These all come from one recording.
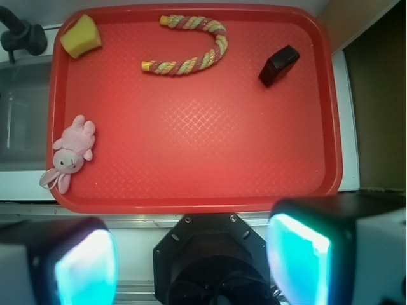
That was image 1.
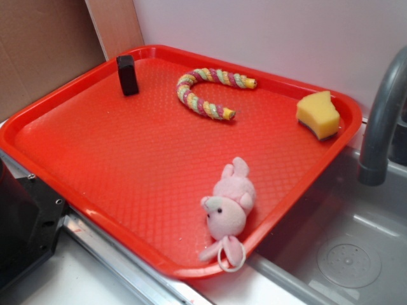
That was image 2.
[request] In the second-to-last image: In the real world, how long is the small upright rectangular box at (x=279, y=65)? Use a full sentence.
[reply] Based on the photo, the length of the small upright rectangular box at (x=279, y=65) is estimated at 5.8 cm.
